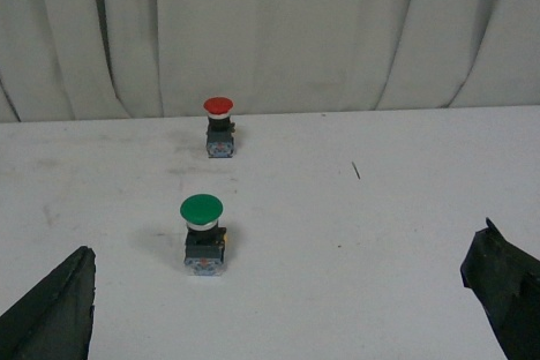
Q1. Is the green button at (200, 209) narrow enough for the fingers, given they open to 5 centimeters? True or false?
A1. True.

Q2. Please state how far the red-capped button at (216, 105) has to travel left/right, up/down and forward/back, in directions relative to the camera, to get to the green button at (200, 209). Answer in cm.
A2. Left: 1.0 centimeters, down: 10.6 centimeters, back: 17.7 centimeters.

